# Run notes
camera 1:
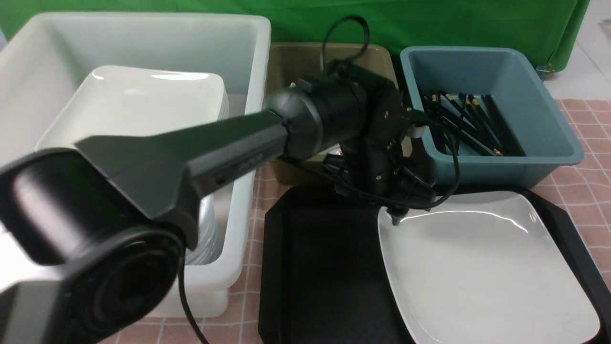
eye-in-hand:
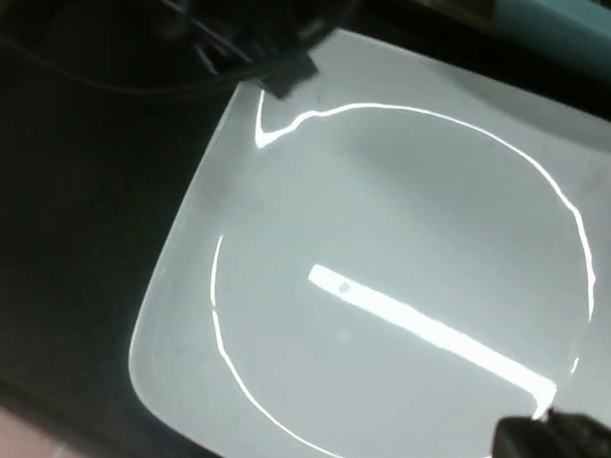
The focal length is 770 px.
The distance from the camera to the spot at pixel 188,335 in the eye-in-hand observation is 41.1 cm.
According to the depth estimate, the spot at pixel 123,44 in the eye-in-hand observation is 45.8 cm from the camera.
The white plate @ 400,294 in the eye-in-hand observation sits 42.4 cm from the camera.
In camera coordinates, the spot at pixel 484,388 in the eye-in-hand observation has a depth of 41.1 cm.
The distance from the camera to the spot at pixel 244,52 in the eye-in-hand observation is 45.5 cm.
